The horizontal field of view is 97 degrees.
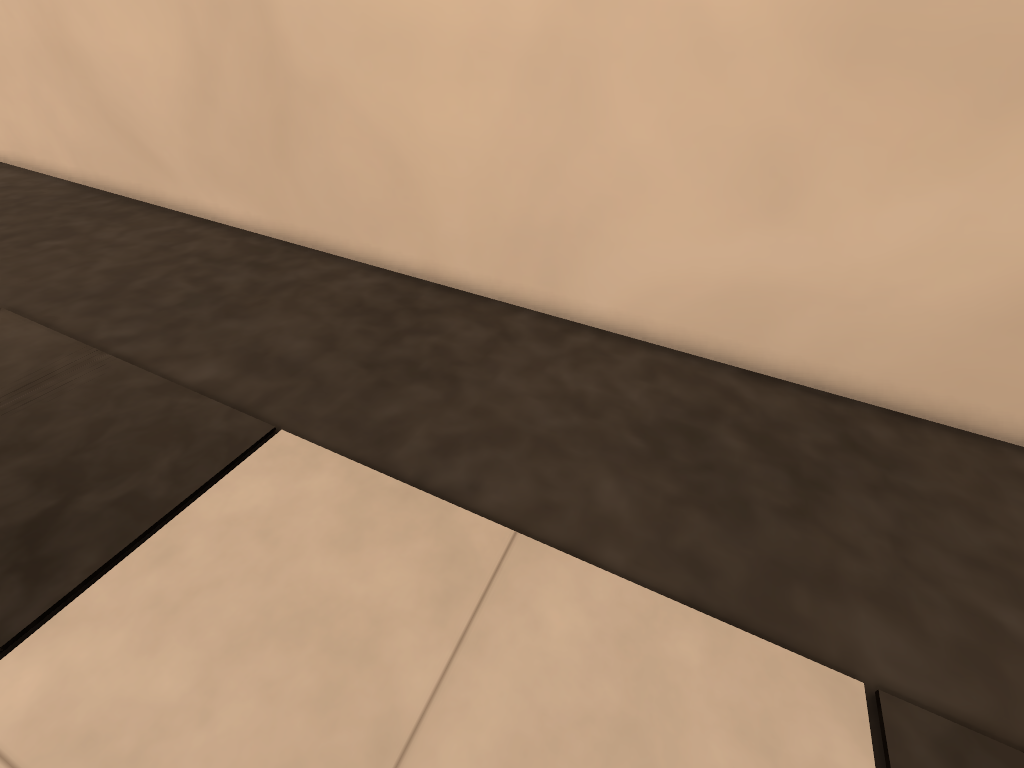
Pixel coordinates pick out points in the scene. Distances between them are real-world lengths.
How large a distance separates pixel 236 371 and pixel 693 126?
652mm

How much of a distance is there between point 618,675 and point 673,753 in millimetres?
55

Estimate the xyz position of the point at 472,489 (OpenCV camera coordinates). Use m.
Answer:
(-0.042, 0.112, 0.479)

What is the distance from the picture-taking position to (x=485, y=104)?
613 millimetres

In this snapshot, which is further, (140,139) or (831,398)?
(140,139)

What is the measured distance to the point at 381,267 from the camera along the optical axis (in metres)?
0.860

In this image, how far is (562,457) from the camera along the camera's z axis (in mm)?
521

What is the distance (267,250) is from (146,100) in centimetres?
35.7

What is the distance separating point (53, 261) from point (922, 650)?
4.322 feet

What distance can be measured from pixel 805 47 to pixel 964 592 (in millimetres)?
547

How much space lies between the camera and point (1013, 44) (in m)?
0.399

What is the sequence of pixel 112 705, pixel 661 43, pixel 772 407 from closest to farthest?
1. pixel 112 705
2. pixel 661 43
3. pixel 772 407

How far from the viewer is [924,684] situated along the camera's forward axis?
35.9 cm

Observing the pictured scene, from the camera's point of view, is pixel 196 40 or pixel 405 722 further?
pixel 196 40

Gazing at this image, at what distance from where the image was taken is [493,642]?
14.09 inches

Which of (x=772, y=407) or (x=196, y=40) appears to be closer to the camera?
(x=772, y=407)

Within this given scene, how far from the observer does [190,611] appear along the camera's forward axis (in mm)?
363

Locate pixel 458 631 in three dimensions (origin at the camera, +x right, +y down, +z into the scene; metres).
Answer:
(-0.043, 0.198, 0.363)

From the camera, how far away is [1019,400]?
0.550 m

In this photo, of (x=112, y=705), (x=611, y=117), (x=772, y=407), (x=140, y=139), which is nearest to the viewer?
(x=112, y=705)

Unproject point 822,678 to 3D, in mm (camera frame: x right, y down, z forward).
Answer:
(241, 228, 351)

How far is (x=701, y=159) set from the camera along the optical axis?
54.6 cm

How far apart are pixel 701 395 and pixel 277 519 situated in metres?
0.531
